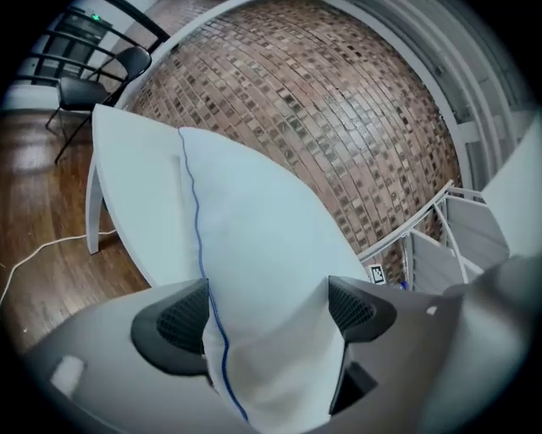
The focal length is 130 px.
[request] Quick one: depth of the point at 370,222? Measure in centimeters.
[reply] 63.1 centimeters.
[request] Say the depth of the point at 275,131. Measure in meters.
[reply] 0.592 meters.
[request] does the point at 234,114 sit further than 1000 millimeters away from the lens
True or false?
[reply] False.
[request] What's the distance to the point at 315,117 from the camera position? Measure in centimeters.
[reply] 54.6 centimeters.
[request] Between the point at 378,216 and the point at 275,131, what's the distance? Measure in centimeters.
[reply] 74.4 centimeters.
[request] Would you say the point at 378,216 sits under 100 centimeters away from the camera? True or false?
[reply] True.
